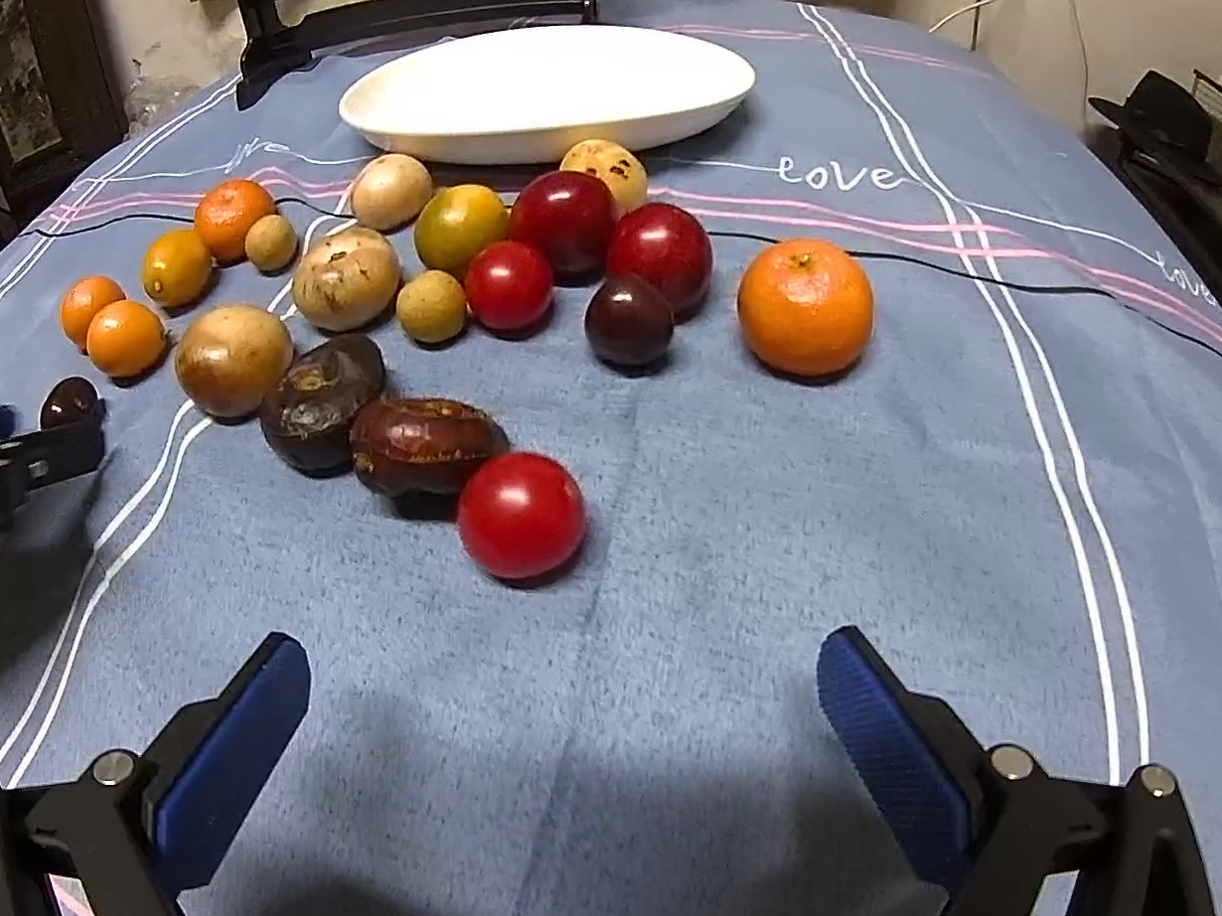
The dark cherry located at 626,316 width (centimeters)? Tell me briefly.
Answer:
3 centimetres or so.
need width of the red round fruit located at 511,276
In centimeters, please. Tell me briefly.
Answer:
Just about 3 centimetres.
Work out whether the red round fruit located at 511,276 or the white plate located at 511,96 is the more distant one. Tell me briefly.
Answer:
I'd go with the white plate.
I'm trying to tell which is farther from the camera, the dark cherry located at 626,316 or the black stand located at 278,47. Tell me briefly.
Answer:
It's the black stand.
